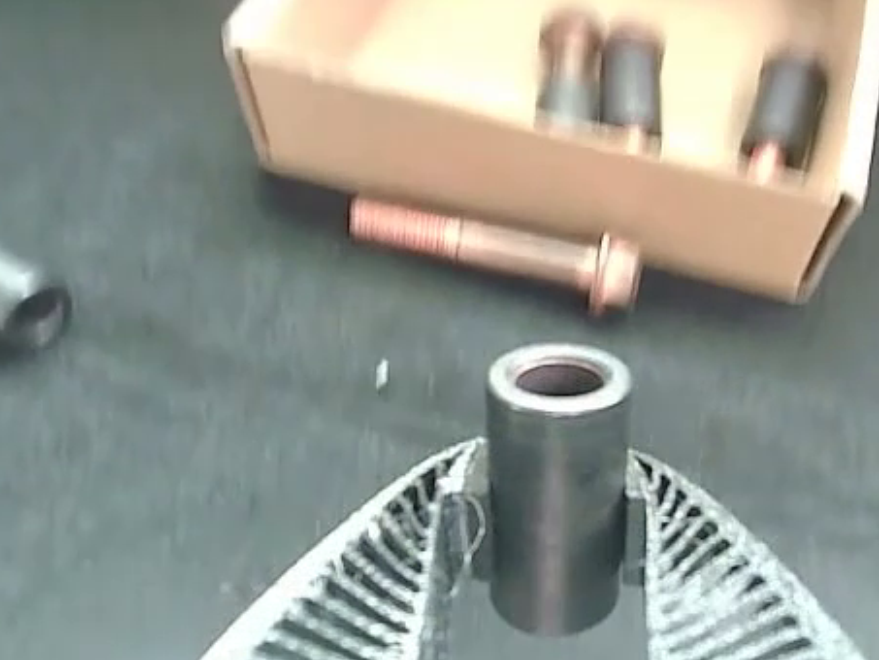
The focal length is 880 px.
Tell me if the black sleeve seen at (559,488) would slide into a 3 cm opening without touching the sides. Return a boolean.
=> True
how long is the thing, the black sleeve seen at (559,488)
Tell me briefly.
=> Looks like 4.0 cm.
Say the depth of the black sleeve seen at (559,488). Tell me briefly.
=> 11.2 cm or so.
